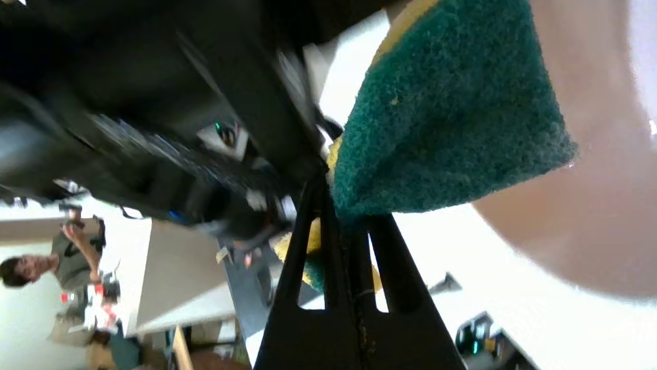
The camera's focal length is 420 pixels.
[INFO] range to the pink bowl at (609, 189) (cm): 23.5
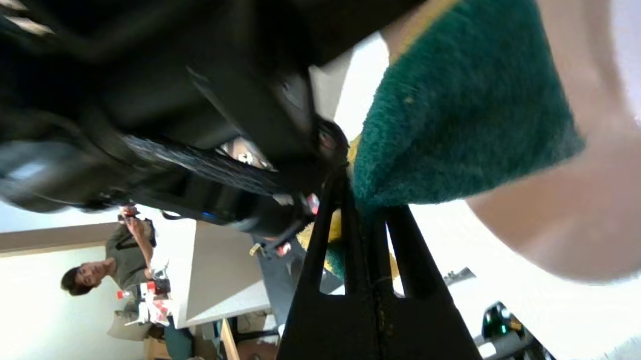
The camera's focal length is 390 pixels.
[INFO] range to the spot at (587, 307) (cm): 22.9
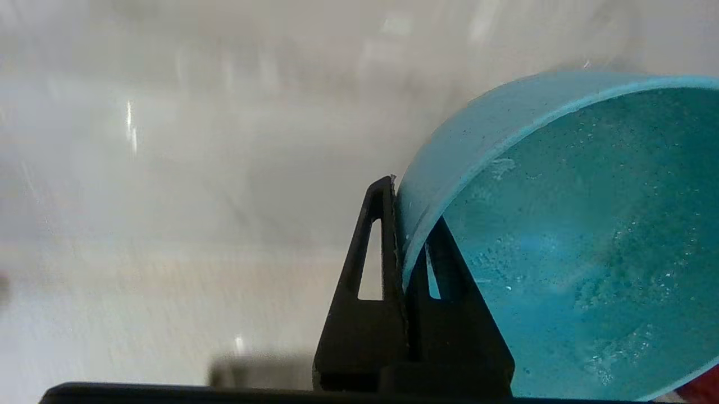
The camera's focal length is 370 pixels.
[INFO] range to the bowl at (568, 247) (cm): 17.0
